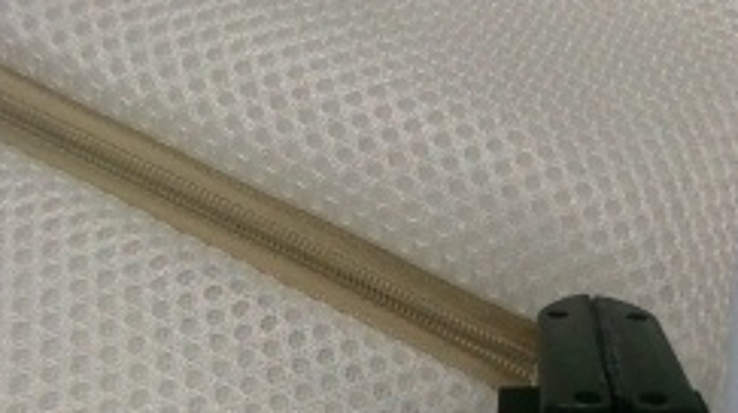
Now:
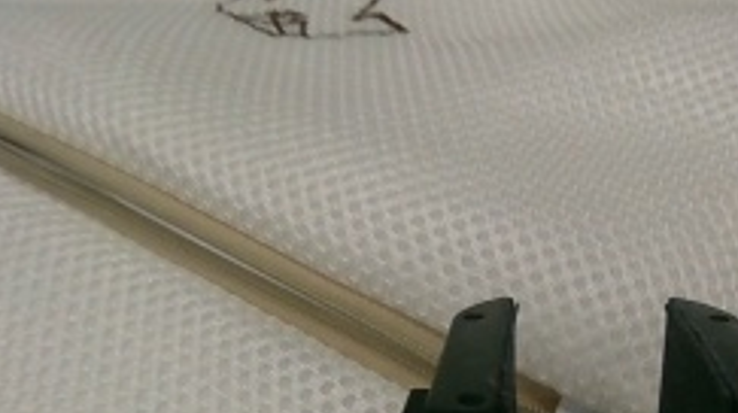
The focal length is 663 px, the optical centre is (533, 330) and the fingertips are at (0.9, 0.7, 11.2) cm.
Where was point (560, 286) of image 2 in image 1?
[539, 202]
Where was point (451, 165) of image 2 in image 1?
[446, 53]
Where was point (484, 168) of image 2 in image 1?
[485, 57]
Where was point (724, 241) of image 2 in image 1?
[723, 146]
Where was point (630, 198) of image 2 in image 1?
[623, 95]
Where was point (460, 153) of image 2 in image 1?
[455, 36]
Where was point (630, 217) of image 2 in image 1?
[617, 116]
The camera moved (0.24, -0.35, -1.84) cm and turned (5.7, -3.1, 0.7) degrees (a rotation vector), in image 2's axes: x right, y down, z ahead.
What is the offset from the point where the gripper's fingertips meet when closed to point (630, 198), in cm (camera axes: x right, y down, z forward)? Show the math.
Match in image 1: (623, 95)
Lens distortion: small
With the camera's turn undone = (623, 95) rotated by (-5.7, 3.1, -0.7) degrees = (654, 164)
Shift in y = 164 - 198 = -34 px
Pixels from centre = 164 - 330 = -166 px
Depth = (focal length × move down - pixels from centre × move ahead) / shift = (663 × (-0.35) - (-166) × (-1.84)) / (-34) = (-232.05 - 305.44) / (-34) = -537.49 / (-34) = 15.8 cm
Right of the camera = (x - centre x) × depth / focal length = (630 - 533) × 15.8 / 663 = 2.3 cm
Down from the camera = (y - centre y) × depth / focal length = (198 - 330) × 15.8 / 663 = -3.1 cm
From the fingertips = (right, down, depth) - fingertips = (2.3, -3.1, 15.8) - (0.9, 0.7, 11.2) = (1.4, -3.8, 4.6) cm
Between the fingers? no
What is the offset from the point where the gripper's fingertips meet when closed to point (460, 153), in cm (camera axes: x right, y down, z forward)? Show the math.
Match in image 1: (455, 36)
Lens distortion: small
With the camera's turn undone = (455, 36) rotated by (-5.7, 3.1, -0.7) degrees = (490, 114)
Shift in y = 114 - 153 = -39 px
Pixels from centre = 114 - 330 = -216 px
Depth = (focal length × move down - pixels from centre × move ahead) / shift = (663 × (-0.35) - (-216) × (-1.84)) / (-39) = (-232.05 - 397.44) / (-39) = -629.49 / (-39) = 16.1 cm
Right of the camera = (x - centre x) × depth / focal length = (460 - 533) × 16.1 / 663 = -1.8 cm
Down from the camera = (y - centre y) × depth / focal length = (153 - 330) × 16.1 / 663 = -4.3 cm
From the fingertips = (right, down, depth) - fingertips = (-1.8, -4.3, 16.1) - (0.9, 0.7, 11.2) = (-2.7, -5.0, 4.9) cm
Between the fingers? no
